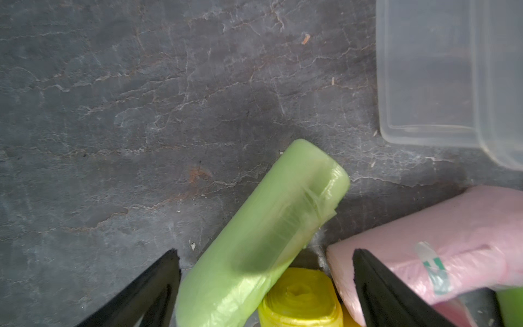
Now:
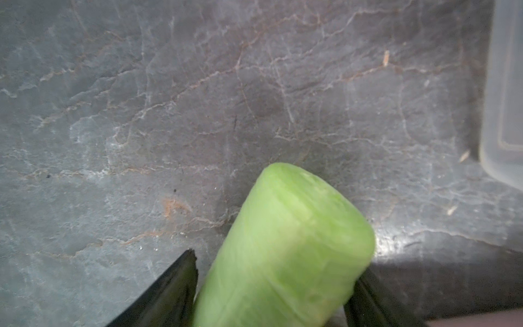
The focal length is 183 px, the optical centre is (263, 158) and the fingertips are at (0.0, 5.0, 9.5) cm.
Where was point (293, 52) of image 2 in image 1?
[284, 74]
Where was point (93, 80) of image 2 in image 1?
[144, 82]
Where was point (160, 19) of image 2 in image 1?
[201, 48]
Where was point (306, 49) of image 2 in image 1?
[291, 73]
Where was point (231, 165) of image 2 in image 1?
[244, 142]
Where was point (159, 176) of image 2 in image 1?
[188, 151]
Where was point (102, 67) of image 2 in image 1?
[153, 74]
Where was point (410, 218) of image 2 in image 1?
[352, 170]
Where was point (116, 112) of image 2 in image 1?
[159, 105]
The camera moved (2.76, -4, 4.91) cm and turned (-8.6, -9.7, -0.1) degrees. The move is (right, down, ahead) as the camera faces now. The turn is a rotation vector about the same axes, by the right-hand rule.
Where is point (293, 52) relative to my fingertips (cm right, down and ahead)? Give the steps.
Same point in image 1: (284, 74)
Lens distortion: small
With the camera's turn undone = (284, 74) rotated by (8.6, 9.7, 0.1) degrees = (320, 34)
Disparity in x = 320 − 293 = 27 px
Pixels from centre = 320 − 263 = 57 px
Depth = (focal length × move right − pixels from centre × move ahead) ÷ disparity = (183 × 2.76 − 57 × 4.91) ÷ 27 = (505.08 − 279.87) ÷ 27 = 225.21 ÷ 27 = 8.3 cm
Right of the camera ≈ 1.3 cm
Down from the camera ≈ -4.5 cm
From the fingertips = (right, down, depth) − fingertips = (1.3, -4.5, 8.3) − (0.0, 5.0, 9.5) = (1.3, -9.5, -1.2) cm
Between the fingers? no
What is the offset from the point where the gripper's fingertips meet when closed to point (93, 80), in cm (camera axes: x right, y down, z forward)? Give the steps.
Same point in image 1: (144, 82)
Lens distortion: small
With the camera's turn undone = (144, 82) rotated by (8.6, 9.7, 0.1) degrees = (177, 56)
Disparity in x = 177 − 93 = 84 px
Pixels from centre = 177 − 263 = -86 px
Depth = (focal length × move right − pixels from centre × move ahead) ÷ disparity = (183 × 2.76 − (-86) × 4.91) ÷ 84 = (505.08 − (-422.26)) ÷ 84 = 927.34 ÷ 84 = 11.0 cm
Right of the camera ≈ -10.3 cm
Down from the camera ≈ -4.4 cm
From the fingertips = (right, down, depth) − fingertips = (-10.3, -4.4, 11.0) − (0.0, 5.0, 9.5) = (-10.3, -9.4, 1.5) cm
Between the fingers? no
